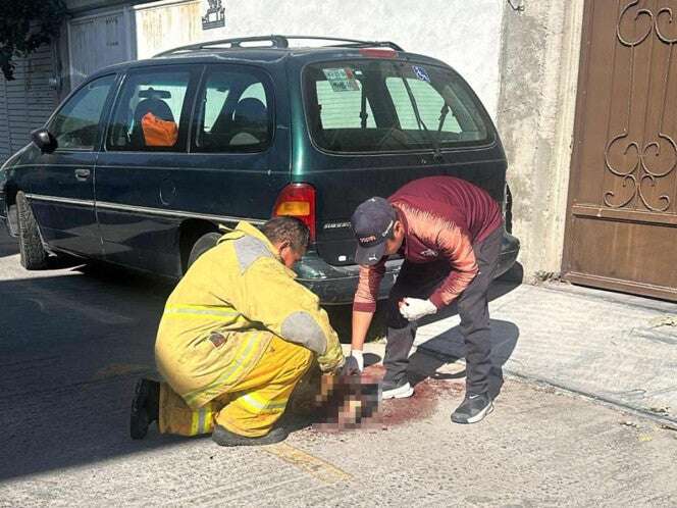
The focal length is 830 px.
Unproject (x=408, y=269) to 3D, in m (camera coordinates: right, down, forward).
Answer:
(0.36, 0.08, 4.32)

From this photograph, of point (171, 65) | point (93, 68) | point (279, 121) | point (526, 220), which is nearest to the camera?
point (279, 121)

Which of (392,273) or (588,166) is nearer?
(392,273)

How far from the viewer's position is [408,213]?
381cm

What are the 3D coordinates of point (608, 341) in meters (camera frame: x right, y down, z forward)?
(1.79, 0.58, 5.49)

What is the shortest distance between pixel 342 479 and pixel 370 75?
2.84 m

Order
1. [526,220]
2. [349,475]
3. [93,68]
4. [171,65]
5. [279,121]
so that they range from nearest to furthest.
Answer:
[349,475] < [279,121] < [171,65] < [526,220] < [93,68]

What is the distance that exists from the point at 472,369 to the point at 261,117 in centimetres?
206

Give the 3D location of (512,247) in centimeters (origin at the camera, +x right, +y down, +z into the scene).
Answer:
(123, -5, 586)

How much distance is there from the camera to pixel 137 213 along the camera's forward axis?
19.7ft

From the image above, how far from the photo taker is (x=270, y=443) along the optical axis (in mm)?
3895

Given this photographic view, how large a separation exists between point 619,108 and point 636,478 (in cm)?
372

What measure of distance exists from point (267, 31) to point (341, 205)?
5612mm

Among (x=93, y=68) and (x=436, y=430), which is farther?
(x=93, y=68)

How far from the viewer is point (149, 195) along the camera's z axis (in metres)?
5.84

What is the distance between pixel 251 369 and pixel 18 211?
4.72 metres

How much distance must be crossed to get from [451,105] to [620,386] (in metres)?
2.27

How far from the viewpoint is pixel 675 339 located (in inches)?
216

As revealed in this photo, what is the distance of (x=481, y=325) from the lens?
13.6 feet

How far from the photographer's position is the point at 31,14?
561 inches

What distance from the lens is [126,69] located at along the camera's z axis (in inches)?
256

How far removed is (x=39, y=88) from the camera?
15.4m

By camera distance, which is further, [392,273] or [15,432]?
[392,273]
